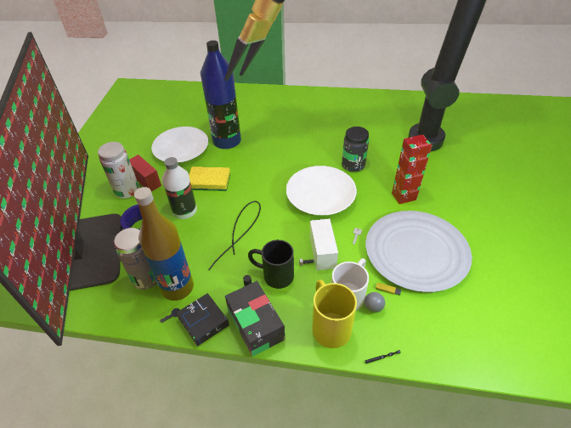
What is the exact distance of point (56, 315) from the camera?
81.9 cm

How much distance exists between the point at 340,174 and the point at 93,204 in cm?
67.3

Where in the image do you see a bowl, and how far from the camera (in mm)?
[321,190], 1182 mm

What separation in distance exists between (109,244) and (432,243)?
782 millimetres

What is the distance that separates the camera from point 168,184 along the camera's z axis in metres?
1.042

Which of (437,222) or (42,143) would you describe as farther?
(437,222)

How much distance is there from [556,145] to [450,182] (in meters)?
0.356

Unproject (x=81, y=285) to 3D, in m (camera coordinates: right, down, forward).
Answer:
(-0.466, 0.165, 0.985)

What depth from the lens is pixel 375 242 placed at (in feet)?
3.444

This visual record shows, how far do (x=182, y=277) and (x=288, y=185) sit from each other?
387 mm

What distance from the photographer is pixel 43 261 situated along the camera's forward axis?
2.635ft

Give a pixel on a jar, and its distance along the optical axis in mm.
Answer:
[355,149], 1165 mm

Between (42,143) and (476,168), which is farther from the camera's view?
(476,168)

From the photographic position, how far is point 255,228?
3.622 ft

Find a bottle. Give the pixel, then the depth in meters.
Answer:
(178,189), 1.053 meters

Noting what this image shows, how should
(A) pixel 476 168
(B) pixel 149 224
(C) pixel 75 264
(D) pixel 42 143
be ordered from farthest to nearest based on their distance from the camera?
(A) pixel 476 168 → (C) pixel 75 264 → (D) pixel 42 143 → (B) pixel 149 224

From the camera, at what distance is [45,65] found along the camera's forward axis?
0.985 m

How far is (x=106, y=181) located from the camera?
1.234m

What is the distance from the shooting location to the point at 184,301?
96.6 cm

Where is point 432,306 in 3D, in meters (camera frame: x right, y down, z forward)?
(0.311, 0.195, 0.948)
